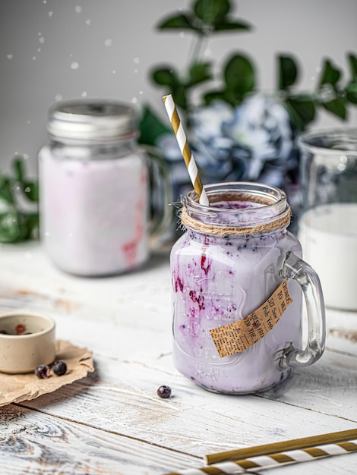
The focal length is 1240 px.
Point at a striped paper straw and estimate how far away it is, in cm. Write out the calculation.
Pixel: (185, 149)
Edge pixels: (165, 95), (205, 206)
Size in the image = √((205 − 165)² + (206 − 95)²) = 118 px
True size ≈ 7.5 cm
Distance = focal length × true size ÷ size in the image = 1240 × 7.5 ÷ 118 = 78.8 cm
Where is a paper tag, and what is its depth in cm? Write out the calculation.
Pixel: (252, 324)
Edge pixels: (218, 350), (289, 295)
Size in the image = √((289 − 218)² + (350 − 295)²) = 90 px
True size ≈ 5.7 cm
Distance = focal length × true size ÷ size in the image = 1240 × 5.7 ÷ 90 = 78.5 cm
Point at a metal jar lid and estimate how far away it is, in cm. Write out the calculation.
Pixel: (92, 120)
Edge pixels: (48, 119), (136, 121)
Size in the image = √((136 − 48)² + (121 − 119)²) = 88 px
True size ≈ 7.0 cm
Distance = focal length × true size ÷ size in the image = 1240 × 7.0 ÷ 88 = 98.6 cm
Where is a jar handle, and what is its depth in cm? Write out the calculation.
Pixel: (312, 312)
Edge pixels: (301, 259), (308, 366)
Size in the image = √((308 − 301)² + (366 − 259)²) = 107 px
True size ≈ 6.8 cm
Distance = focal length × true size ÷ size in the image = 1240 × 6.8 ÷ 107 = 78.8 cm
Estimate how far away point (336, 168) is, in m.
0.973
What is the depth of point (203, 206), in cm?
78.5
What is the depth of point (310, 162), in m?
0.975
